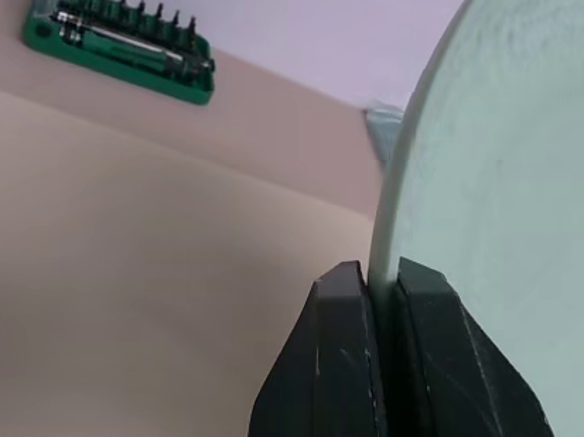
Quick one: depth of the green bit holder at (122,17)? Use a full sentence. -> The z-distance from the camera to the green bit holder at (122,17) is 49.3 centimetres.
Which one's nearer, point (536,112) or point (386,214)? Use a full sentence. -> Weighing point (536,112) against point (386,214) for camera distance, the nearer is point (386,214).
does the camera sit more than 11 centimetres from point (266,389)
(yes/no) -> No.
Determine whether point (457,200) or point (283,365) is closer to the camera. Use a full sentence. -> Of point (457,200) and point (283,365), the shallower in depth is point (283,365).
